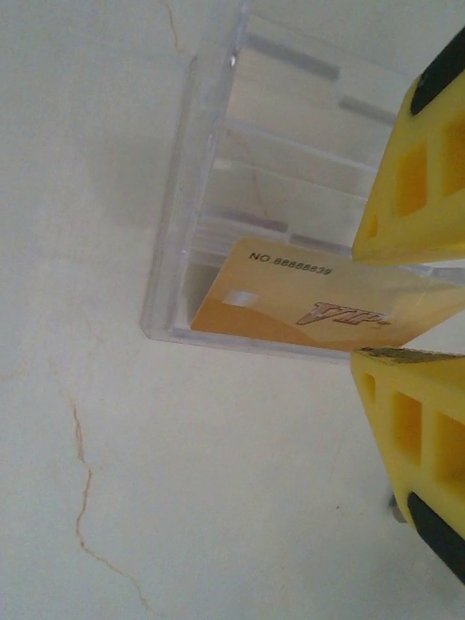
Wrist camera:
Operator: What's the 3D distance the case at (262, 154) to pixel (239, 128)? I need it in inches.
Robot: 0.5
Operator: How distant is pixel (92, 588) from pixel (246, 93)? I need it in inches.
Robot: 8.6
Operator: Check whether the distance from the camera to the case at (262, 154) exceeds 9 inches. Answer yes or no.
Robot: no
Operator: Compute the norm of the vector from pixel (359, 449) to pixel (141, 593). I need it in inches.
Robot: 5.0
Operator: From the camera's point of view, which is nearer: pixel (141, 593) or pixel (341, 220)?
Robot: pixel (341, 220)
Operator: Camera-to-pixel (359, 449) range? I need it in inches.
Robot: 7.4
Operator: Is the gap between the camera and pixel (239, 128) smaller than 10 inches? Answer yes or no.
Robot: yes
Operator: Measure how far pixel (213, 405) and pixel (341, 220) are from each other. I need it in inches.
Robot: 3.6
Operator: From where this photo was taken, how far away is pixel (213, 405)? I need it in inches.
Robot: 6.3
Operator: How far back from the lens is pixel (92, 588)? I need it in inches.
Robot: 6.8
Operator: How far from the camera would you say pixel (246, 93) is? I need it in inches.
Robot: 5.0
